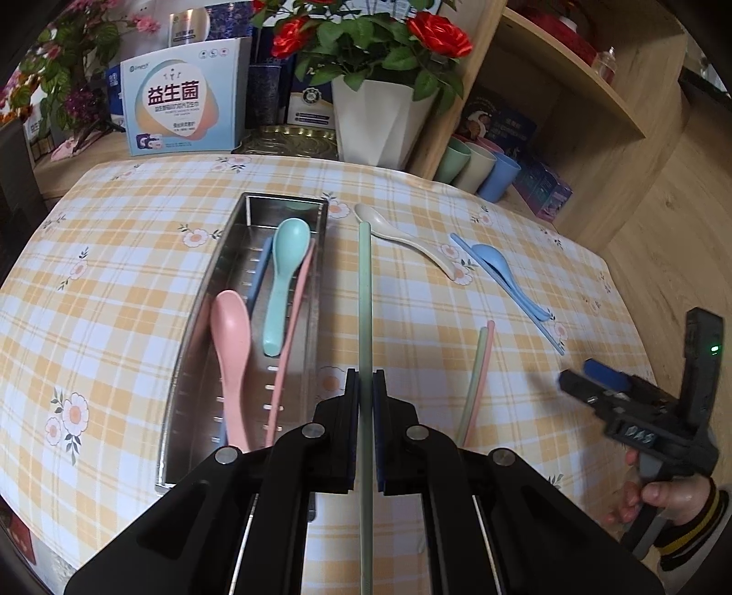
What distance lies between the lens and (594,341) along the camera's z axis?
0.336 metres

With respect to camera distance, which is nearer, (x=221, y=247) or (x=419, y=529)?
(x=419, y=529)

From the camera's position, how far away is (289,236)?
0.277 metres

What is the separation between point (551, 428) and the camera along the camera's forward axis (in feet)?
0.755

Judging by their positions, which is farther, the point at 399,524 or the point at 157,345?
the point at 157,345

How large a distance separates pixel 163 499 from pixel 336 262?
0.877 feet

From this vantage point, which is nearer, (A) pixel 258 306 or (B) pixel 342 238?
(A) pixel 258 306

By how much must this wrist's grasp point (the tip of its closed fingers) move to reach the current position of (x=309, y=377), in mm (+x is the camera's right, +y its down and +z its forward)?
(-35, 12, 44)

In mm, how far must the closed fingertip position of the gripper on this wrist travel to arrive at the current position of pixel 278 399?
96

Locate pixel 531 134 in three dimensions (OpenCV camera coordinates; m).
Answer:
(0.464, -0.472, 0.575)

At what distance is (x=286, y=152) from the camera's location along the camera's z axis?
475mm

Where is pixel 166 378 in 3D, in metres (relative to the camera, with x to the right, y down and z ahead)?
(-0.157, 0.059, 0.179)

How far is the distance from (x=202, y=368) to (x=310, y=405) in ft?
0.308

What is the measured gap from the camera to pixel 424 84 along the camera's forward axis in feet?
0.852

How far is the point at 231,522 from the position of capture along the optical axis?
0.047 m

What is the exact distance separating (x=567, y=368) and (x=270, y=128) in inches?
28.34

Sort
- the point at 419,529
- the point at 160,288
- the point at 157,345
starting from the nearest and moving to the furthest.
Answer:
1. the point at 419,529
2. the point at 157,345
3. the point at 160,288

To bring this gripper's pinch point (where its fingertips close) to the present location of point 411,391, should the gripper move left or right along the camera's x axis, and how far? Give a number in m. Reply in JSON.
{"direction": "right", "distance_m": 0.040}

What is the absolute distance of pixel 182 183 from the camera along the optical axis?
1.058ft

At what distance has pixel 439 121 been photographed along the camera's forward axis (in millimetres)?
360

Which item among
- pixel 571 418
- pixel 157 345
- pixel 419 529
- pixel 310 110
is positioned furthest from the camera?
pixel 310 110

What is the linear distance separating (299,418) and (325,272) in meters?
0.147

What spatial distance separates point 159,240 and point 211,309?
0.480 ft

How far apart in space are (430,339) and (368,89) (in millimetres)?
340

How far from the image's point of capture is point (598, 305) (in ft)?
1.322

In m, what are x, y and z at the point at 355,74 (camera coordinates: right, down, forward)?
(-0.011, -0.292, 0.270)

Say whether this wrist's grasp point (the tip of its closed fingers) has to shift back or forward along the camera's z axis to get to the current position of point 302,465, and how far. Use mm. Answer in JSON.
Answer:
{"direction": "back", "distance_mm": 66}
